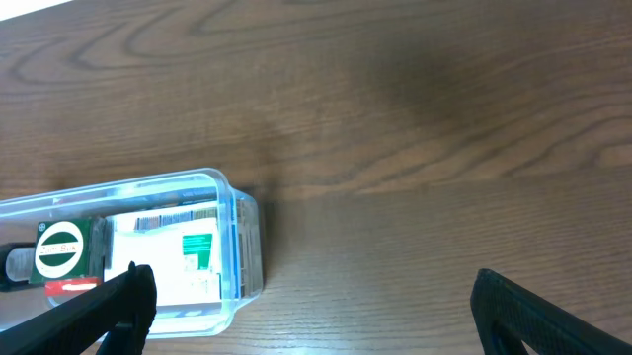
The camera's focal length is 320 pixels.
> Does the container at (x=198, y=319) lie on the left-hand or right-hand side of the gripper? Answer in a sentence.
In this image, the container sits on the gripper's left.
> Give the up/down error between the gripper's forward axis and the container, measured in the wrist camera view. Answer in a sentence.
In tool coordinates, the vertical delta from the gripper's pointing axis to the container is 16.0 cm down.
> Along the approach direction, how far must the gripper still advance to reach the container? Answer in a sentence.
The approach-axis offset between the TCP and the container is 13.1 cm.
